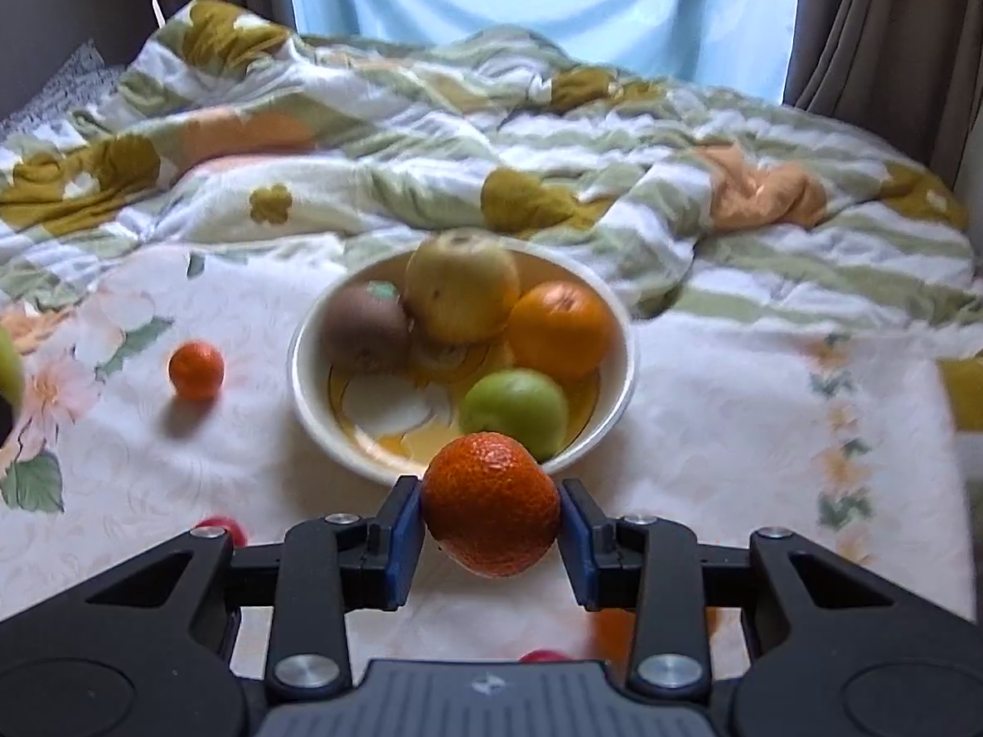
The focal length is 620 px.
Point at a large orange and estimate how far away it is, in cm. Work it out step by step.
Location: (488, 503)
Edge pixels: (442, 545), (536, 464)
Size in pixels = √((536 − 442)² + (545 − 464)²) = 124 px
Actual size ≈ 2.6 cm
Distance from the camera = focal length × actual size / size in pixels = 620 × 2.6 / 124 = 13.0 cm
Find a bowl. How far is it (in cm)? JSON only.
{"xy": [383, 425], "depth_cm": 34.4}
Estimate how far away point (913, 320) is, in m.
0.665
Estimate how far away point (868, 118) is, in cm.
114.4
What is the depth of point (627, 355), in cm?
33.8
